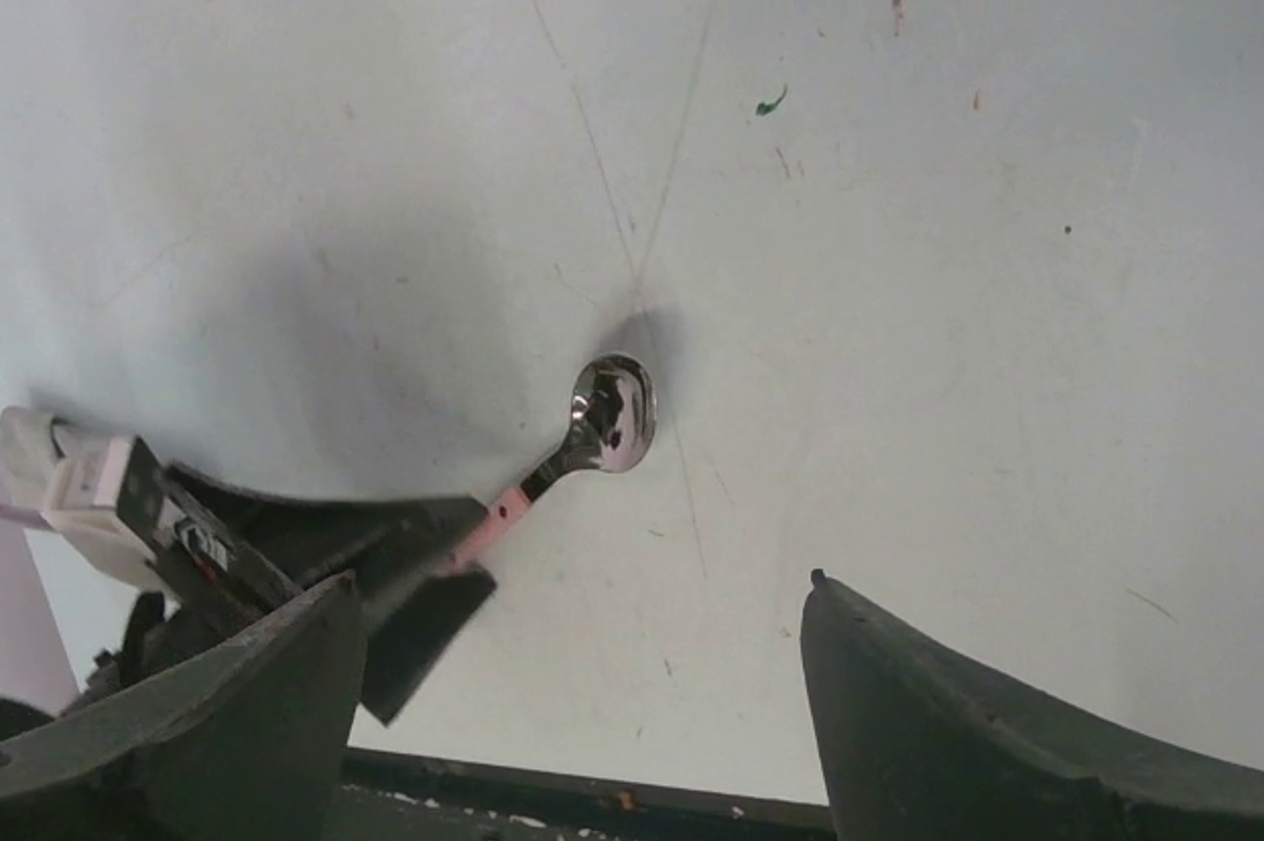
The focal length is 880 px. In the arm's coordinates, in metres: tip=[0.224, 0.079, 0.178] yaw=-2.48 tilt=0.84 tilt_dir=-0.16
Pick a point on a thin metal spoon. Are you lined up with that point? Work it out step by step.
Thin metal spoon: pixel (610, 435)
Where the gripper would land, going straight down: (907, 411)
Error right in the picture ≈ -0.101 m
Error up in the picture ≈ -0.020 m
Picture right, in the arm's axes = (cos(yaw), sin(yaw)) = (cos(-2.48), sin(-2.48)) = (-0.789, -0.614)
Picture up, in the arm's axes = (-sin(yaw), cos(yaw)) = (0.614, -0.789)
Move = error right × picture right + error up × picture up = -0.101 × (-0.789, -0.614) + (-0.020) × (0.614, -0.789) = (0.067, 0.078) m
Goal = tip + move = (0.224, 0.079) + (0.067, 0.078) = (0.291, 0.157) m
Length of the move = √(0.067² + 0.078²) = 0.103 m
Lined up (within 0.02 m)? 0.103 ≥ 0.02, so no
